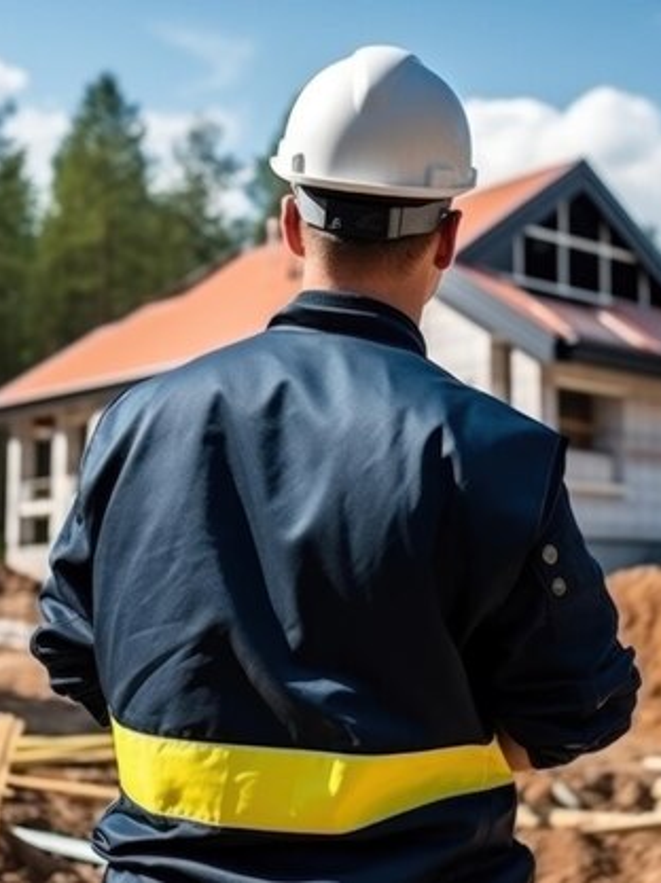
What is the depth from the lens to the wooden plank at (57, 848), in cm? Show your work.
Opposite edges: (12, 834), (98, 854)
Real size across the line of sight ≈ 31.1 cm
Size in pixels = √((98 - 12)² + (854 - 834)²) = 88 px
Focal length ≈ 1420 px
Depth = focal length · real size / size in pixels = 1420 · 31.1 / 88 = 501.8 cm
